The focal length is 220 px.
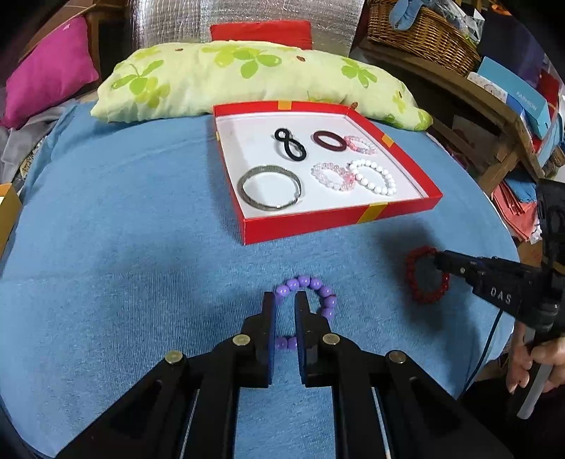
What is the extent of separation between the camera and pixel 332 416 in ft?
0.377

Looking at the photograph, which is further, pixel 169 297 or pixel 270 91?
pixel 270 91

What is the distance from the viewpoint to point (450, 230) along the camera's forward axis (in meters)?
0.237

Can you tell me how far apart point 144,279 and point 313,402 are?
0.160 metres

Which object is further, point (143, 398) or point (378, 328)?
point (378, 328)

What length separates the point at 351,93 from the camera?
345 mm

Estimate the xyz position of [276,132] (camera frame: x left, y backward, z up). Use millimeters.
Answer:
(8, -273, 152)

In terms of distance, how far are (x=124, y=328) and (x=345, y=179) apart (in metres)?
0.270

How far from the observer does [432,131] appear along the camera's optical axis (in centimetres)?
71.0

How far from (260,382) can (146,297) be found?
0.408ft

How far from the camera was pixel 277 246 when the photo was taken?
0.603 ft

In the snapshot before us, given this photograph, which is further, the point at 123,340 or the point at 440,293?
the point at 440,293

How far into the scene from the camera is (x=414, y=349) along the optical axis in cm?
14.4

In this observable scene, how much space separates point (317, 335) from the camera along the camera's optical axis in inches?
3.36

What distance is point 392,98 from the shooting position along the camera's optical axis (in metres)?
0.379

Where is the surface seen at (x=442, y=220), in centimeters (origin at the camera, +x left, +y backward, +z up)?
(-22.7, -24.5, 3.1)

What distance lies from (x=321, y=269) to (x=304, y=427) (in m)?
0.127

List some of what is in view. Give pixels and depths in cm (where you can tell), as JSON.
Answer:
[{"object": "silver bangle", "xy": [270, 192]}, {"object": "magenta cushion", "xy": [49, 81]}, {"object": "red bracelet", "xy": [422, 294]}, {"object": "wicker basket", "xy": [420, 35]}, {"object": "green flowered pillow", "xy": [230, 76], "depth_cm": 28.8}, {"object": "white bead bracelet", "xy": [373, 177]}]
